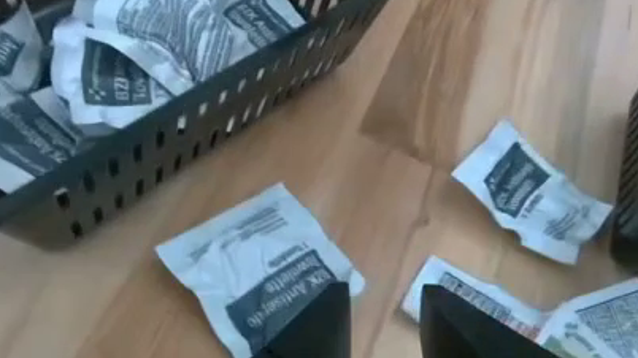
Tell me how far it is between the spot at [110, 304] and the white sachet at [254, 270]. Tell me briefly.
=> Just about 4.3 cm.
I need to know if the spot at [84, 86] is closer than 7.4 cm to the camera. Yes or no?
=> No.
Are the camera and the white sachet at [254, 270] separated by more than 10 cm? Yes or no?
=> Yes.
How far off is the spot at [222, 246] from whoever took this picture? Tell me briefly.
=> Roughly 15.6 cm from the viewpoint.
